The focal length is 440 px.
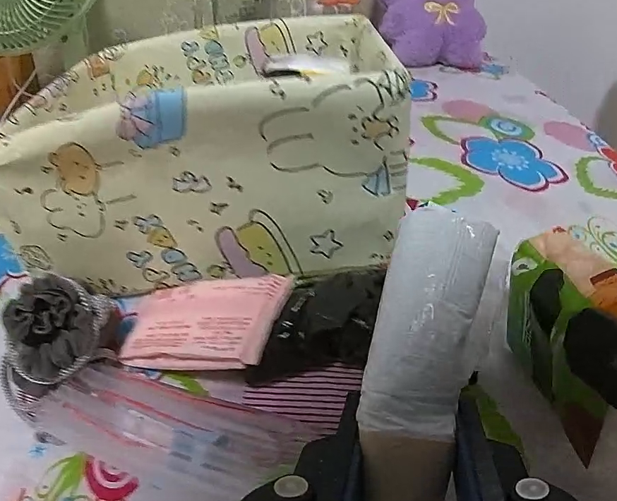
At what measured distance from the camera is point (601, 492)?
111 millimetres

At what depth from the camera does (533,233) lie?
225 mm

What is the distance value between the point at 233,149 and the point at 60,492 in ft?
0.502

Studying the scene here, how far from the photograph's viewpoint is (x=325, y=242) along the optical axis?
192mm

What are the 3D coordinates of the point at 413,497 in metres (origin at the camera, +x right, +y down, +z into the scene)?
(0.022, 0.057, 0.087)

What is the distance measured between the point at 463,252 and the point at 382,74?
0.079 meters

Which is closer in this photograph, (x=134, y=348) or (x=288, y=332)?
(x=288, y=332)

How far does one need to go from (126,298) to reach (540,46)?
2.365 feet

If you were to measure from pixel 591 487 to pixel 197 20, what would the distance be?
69.1 cm

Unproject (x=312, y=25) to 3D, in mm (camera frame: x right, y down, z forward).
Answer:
(-4, -150, 265)

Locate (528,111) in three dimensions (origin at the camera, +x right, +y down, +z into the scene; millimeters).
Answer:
(209, -144, 376)

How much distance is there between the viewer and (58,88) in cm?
22.1

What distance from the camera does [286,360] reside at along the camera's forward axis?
0.513 ft

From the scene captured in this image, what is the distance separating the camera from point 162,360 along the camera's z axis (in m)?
0.164

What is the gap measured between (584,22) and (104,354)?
811 mm

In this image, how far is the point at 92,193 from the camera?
0.552 ft

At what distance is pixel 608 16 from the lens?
0.555m

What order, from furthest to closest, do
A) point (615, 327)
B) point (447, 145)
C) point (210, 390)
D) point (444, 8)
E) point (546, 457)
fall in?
point (444, 8)
point (447, 145)
point (210, 390)
point (546, 457)
point (615, 327)

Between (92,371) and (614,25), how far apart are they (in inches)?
34.26

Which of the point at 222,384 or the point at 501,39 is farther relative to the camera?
the point at 501,39

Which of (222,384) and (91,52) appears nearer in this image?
(222,384)

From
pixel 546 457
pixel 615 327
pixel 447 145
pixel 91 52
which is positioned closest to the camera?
pixel 615 327

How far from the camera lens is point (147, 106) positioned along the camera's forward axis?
0.148m
